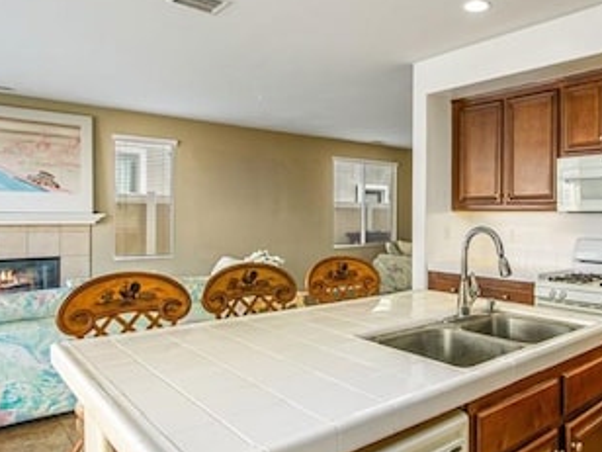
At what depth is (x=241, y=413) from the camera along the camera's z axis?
1.08m

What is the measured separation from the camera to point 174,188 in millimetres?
6825

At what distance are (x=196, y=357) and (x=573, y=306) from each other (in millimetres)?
2360

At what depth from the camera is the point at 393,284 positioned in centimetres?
670

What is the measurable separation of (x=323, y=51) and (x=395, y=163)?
501 cm

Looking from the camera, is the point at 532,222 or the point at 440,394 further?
the point at 532,222

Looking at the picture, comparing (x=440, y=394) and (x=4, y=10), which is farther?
(x=4, y=10)

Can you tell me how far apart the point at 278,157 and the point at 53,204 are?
9.01 ft

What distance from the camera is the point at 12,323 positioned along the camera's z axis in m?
3.70

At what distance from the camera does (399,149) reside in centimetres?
870

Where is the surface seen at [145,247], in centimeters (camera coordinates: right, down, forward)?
(-174, 27, 673)

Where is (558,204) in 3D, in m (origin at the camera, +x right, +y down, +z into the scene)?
(1.79, -0.15, 3.17)

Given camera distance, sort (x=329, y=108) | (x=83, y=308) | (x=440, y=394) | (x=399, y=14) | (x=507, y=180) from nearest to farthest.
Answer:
(x=440, y=394) < (x=83, y=308) < (x=399, y=14) < (x=507, y=180) < (x=329, y=108)

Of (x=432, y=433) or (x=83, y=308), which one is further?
(x=83, y=308)

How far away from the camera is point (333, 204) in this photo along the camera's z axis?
26.2 feet

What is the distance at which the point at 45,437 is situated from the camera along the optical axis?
3.48 meters

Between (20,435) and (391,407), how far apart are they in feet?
10.5

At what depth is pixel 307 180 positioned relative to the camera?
776 centimetres

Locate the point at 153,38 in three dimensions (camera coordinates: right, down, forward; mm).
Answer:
(-935, -1289, 3834)

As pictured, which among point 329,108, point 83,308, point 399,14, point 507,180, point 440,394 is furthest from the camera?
point 329,108

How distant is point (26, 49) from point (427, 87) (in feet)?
9.72

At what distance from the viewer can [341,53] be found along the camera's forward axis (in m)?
3.87

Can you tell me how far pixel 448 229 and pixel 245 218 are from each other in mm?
3764
